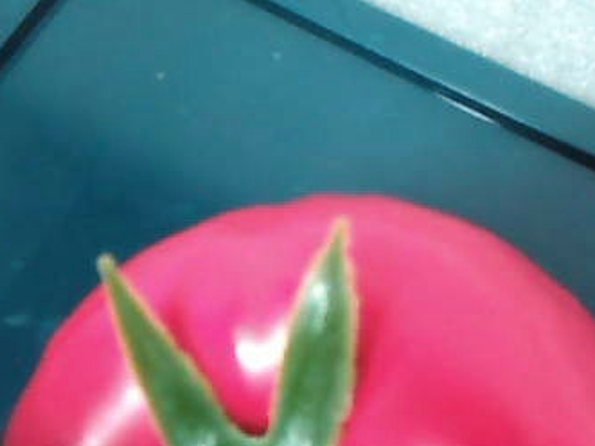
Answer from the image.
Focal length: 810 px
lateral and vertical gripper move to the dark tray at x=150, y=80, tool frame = left 0.042 m and up 0.038 m
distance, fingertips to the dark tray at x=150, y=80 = 0.091 m
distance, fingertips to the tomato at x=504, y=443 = 0.044 m
